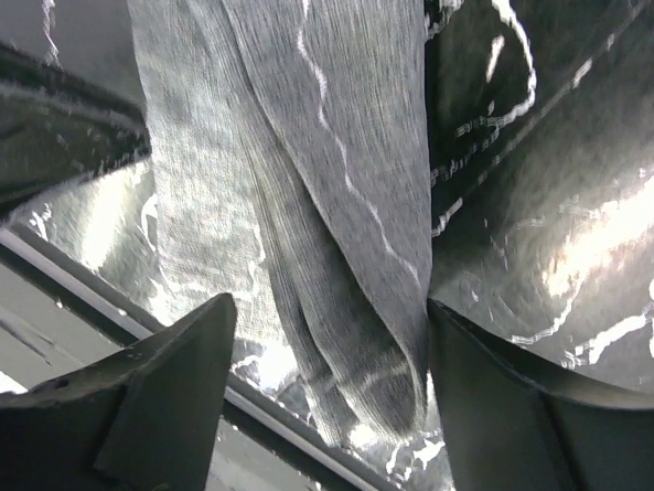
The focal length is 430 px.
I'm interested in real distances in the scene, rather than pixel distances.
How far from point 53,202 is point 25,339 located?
0.429 ft

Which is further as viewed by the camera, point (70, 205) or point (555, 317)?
point (70, 205)

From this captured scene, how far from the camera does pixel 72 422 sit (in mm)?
56

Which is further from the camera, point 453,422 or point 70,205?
point 70,205

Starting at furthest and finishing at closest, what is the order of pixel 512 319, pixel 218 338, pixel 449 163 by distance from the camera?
pixel 512 319
pixel 449 163
pixel 218 338

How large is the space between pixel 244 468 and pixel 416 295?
8.65 inches

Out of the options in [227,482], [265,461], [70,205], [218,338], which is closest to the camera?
[218,338]

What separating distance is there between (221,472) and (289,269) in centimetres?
23.1

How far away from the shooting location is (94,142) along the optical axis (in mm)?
122

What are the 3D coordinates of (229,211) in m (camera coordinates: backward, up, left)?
(-0.169, 0.013, 0.038)

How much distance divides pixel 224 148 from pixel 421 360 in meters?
0.099

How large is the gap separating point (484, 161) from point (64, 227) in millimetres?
213

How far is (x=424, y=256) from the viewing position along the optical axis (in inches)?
5.18

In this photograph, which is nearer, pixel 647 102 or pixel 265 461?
pixel 647 102

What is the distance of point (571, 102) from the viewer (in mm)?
128

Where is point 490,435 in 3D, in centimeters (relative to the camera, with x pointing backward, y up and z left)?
(-8.2, -3.7, -3.2)

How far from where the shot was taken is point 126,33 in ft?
0.541

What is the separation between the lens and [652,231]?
0.449ft

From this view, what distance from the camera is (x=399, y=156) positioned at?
0.419ft

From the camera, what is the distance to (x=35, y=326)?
285mm

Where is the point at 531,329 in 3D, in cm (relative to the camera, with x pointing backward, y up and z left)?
(-16.8, -3.3, -8.0)

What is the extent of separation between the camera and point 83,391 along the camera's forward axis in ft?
0.230

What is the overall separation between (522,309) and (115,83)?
0.187m
